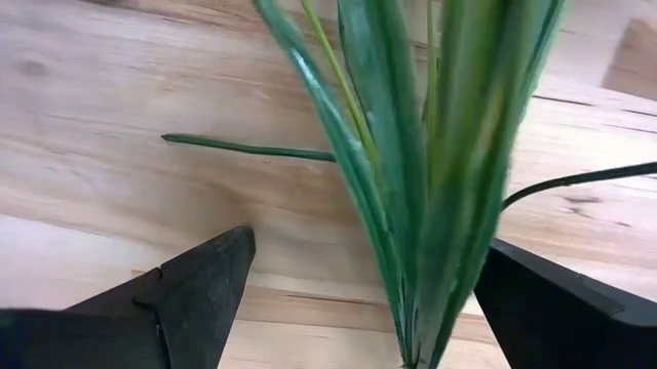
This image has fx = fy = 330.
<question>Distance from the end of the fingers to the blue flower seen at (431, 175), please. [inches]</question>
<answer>1.3 in, roughly.</answer>
